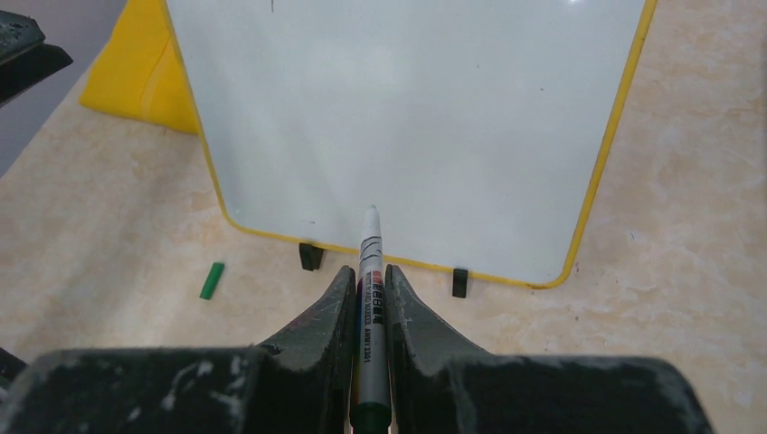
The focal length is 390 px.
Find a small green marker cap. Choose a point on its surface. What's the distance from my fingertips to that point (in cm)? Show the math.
Where the fingertips would meet: at (373, 273), depth ≈ 14.9 cm
Small green marker cap: at (216, 268), depth ≈ 43.4 cm
Ahead = object depth − fingertip depth = 43.4 − 14.9 = 28.5 cm
Right of the fingertips ≈ -18.2 cm
Down from the fingertips ≈ 3.4 cm
Straight-line distance = √(ahead² + right² + down²) = √(28.5² + (-18.2)² + 3.4²) = 34.0 cm
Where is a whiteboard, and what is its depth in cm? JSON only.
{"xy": [421, 108], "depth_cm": 29.1}
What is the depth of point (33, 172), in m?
0.546
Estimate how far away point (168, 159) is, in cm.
51.3
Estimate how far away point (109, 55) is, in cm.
55.8
